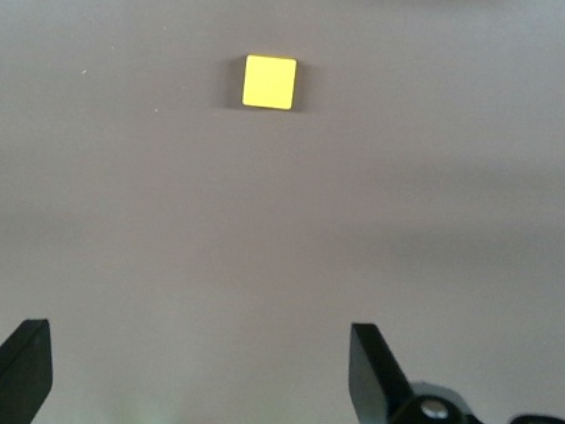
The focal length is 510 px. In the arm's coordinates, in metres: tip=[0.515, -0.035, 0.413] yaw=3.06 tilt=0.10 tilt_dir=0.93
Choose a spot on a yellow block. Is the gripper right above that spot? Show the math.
Yellow block: pixel (269, 75)
Going straight down, the gripper lands at: (245, 130)
Gap right in the picture ≈ 0.026 m
Gap up in the picture ≈ 0.063 m
Picture right, in the arm's axes = (cos(yaw), sin(yaw)) = (cos(3.06), sin(3.06)) = (-0.997, 0.082)
Picture up, in the arm's axes = (-sin(yaw), cos(yaw)) = (-0.082, -0.997)
Move = gap right * picture right + gap up * picture up = 0.026 * (-0.997, 0.082) + 0.063 * (-0.082, -0.997) = (-0.031, -0.061) m
Goal = tip + move = (0.515, -0.035) + (-0.031, -0.061) = (0.484, -0.096) m
Distance to move = sqrt((-0.031)^2 + (-0.061)^2) = 0.068 m
Lined up (within 0.02 m)? 0.068 >= 0.02, so no
